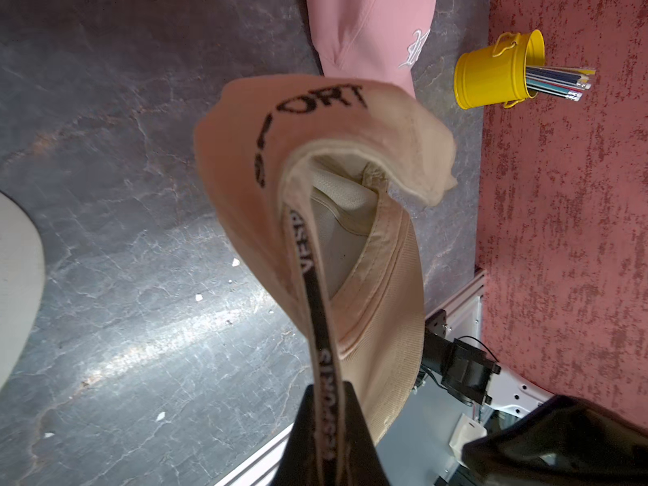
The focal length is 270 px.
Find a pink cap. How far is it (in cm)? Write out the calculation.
Location: (368, 36)
Opposite edges: (316, 48), (421, 48)
Size in pixels = 421 - 316 = 105 px
Physical size ≈ 12.0 cm
Distance = focal length · physical size / size in pixels = 270 · 12.0 / 105 = 30.9 cm
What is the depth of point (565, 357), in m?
0.652
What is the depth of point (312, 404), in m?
0.080
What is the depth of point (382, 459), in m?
0.556
